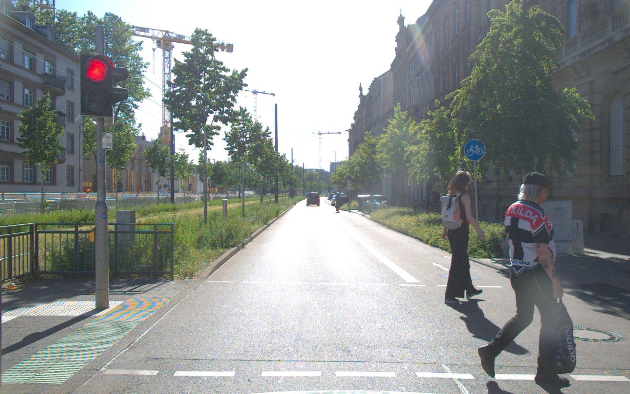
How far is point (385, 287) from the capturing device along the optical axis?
923 centimetres

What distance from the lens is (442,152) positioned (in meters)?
25.3

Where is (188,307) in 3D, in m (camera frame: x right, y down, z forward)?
(-1.82, 1.49, 7.30)

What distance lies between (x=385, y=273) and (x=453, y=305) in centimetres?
316

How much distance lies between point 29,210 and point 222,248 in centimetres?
1801

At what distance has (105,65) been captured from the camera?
6817 millimetres

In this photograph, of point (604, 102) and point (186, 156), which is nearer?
point (604, 102)

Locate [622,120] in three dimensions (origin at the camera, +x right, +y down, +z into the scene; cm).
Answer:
(1069, -247, 1875)

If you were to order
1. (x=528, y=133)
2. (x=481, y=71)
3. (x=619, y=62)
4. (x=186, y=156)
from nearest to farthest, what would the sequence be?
(x=528, y=133), (x=481, y=71), (x=619, y=62), (x=186, y=156)

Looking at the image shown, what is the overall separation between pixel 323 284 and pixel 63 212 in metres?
21.4

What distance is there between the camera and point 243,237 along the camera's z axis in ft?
51.8

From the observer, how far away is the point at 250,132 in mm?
25909

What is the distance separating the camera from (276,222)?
29.1 metres

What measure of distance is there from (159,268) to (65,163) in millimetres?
49812

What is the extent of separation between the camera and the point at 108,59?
6.72 metres

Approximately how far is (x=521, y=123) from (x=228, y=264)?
8.74 metres

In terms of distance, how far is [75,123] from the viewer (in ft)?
183

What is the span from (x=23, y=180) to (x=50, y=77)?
986 centimetres

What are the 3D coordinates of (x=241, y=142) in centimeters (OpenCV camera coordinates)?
(-383, -242, 2585)

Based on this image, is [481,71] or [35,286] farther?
[481,71]

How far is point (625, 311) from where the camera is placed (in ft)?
24.7

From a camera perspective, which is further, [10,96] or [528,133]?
[10,96]

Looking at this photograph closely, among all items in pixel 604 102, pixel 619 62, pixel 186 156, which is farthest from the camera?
pixel 186 156
